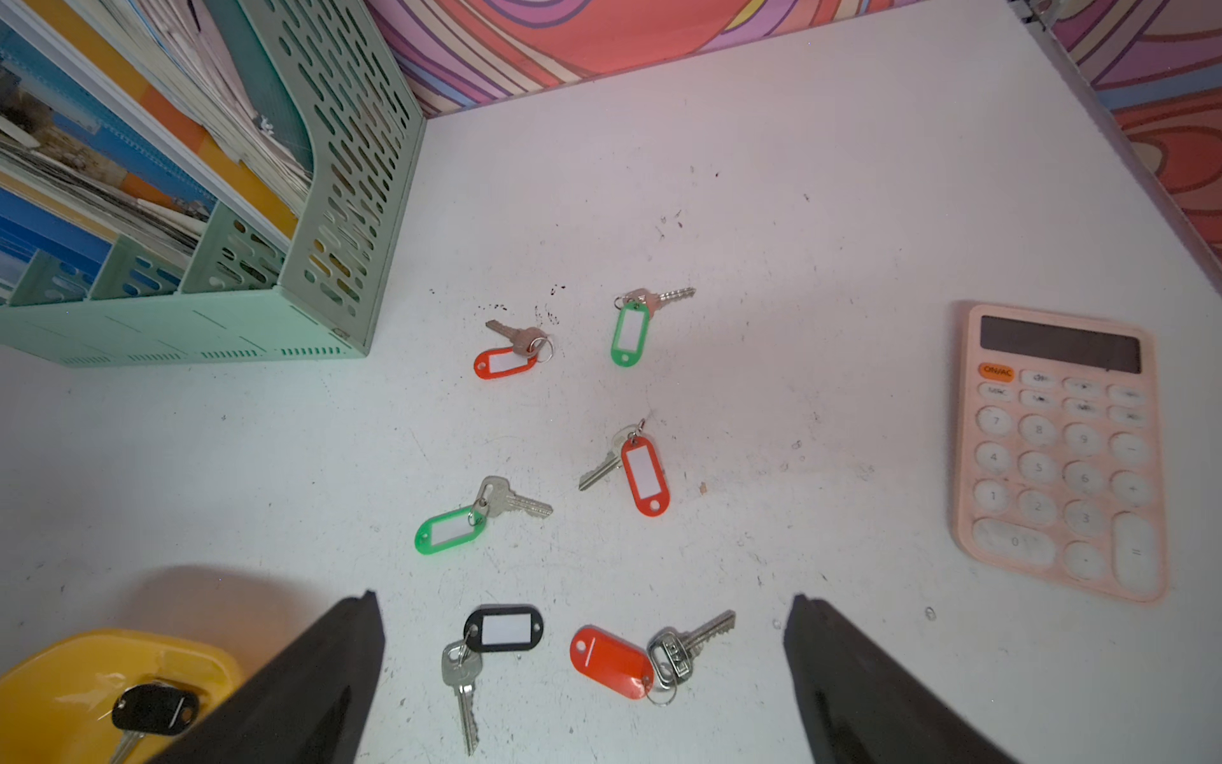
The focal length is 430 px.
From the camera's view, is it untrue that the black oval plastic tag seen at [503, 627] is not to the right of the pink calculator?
No
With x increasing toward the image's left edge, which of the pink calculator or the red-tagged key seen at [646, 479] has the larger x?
The red-tagged key
